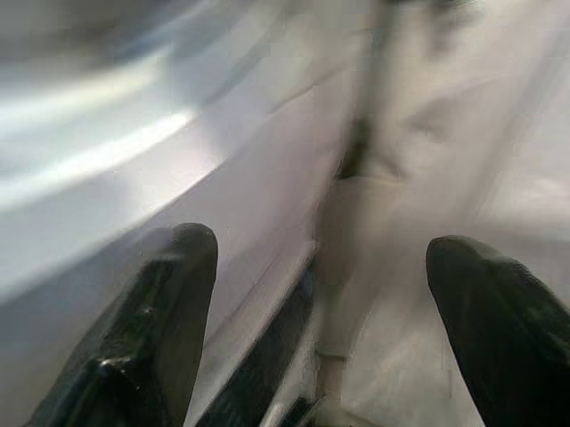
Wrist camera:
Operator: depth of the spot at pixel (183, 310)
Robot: about 0.069 metres
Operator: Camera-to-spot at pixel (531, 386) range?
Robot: about 0.061 metres
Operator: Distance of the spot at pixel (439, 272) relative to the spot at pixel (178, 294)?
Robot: about 0.065 metres
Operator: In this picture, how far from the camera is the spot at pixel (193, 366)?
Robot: about 0.082 metres
